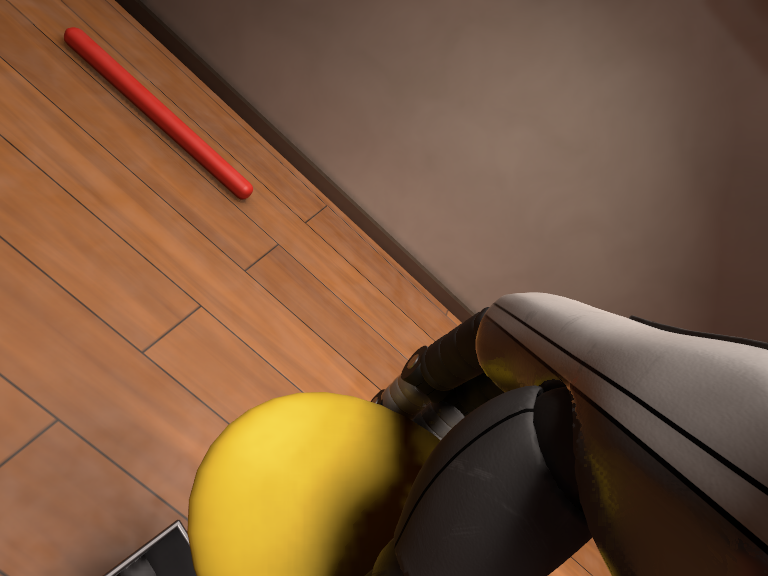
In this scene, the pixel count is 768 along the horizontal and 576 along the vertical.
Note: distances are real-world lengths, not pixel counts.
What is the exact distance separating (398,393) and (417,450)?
0.075ft

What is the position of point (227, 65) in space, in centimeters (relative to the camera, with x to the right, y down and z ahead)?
(-88.9, -126.4, 255.4)

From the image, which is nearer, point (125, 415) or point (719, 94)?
point (125, 415)

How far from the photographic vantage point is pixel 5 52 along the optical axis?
1.984 ft

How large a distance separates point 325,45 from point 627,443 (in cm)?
264.9

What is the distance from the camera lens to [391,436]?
152mm

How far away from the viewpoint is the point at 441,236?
266.5 cm

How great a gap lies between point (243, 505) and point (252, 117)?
280.1 centimetres

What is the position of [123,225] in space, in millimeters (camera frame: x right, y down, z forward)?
(-325, -78, 560)

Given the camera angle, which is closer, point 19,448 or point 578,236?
point 19,448

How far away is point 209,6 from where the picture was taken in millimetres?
2429

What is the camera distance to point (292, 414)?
0.142 meters

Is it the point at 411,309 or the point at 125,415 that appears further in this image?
the point at 411,309

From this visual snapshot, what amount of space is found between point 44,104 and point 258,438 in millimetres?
682

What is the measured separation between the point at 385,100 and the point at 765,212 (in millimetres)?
1928

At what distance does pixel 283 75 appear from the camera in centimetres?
248.9

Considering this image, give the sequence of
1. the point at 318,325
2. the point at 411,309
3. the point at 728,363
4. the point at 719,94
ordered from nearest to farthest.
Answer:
the point at 728,363 < the point at 318,325 < the point at 411,309 < the point at 719,94

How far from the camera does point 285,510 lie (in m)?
0.124

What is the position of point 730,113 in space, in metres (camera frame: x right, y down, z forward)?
(1.535, -0.773, 1.992)

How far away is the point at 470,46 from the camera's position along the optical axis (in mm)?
2161

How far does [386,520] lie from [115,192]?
60.1 cm

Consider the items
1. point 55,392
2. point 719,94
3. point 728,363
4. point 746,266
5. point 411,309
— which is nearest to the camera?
point 728,363

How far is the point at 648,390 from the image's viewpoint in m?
0.065
